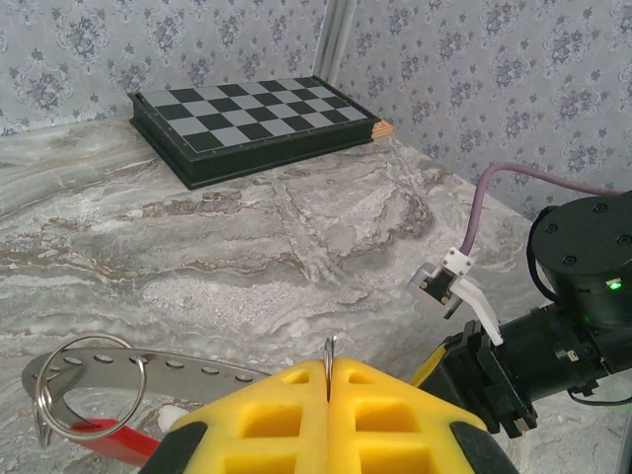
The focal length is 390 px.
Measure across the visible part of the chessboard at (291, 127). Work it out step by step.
Physical size ≈ 36.5 cm
Edge pixels: (149, 142), (378, 119)
Size in pixels = sqrt((378 - 149)^2 + (142 - 119)^2) = 230 px
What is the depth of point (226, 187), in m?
0.503
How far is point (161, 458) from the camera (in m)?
0.055
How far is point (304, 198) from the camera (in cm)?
52.6
